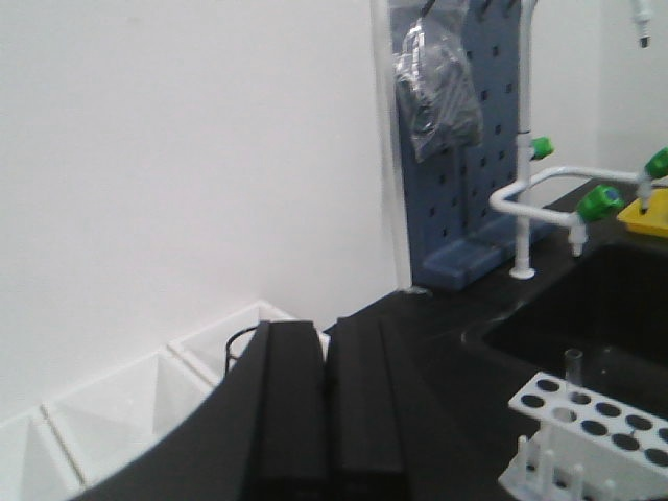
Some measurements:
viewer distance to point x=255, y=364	102 millimeters.
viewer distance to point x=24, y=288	578 millimeters.
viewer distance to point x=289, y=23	743 millimeters.
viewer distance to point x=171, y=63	640 millimeters.
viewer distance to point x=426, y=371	776 millimeters.
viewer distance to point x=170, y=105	649 millimeters.
